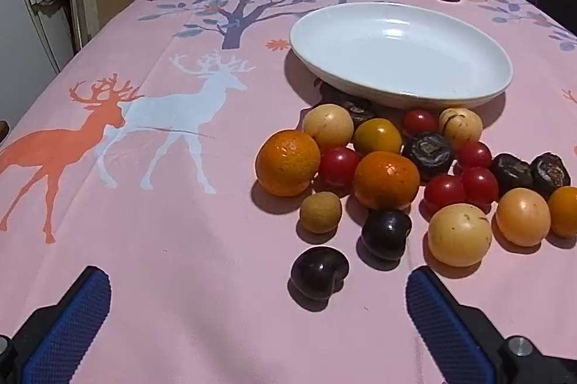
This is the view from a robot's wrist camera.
> Where in the image can you see the big white oval plate?
<400, 57>
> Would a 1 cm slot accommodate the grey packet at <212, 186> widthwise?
not in frame
> Do you see a small round dark purple plum anywhere?
yes
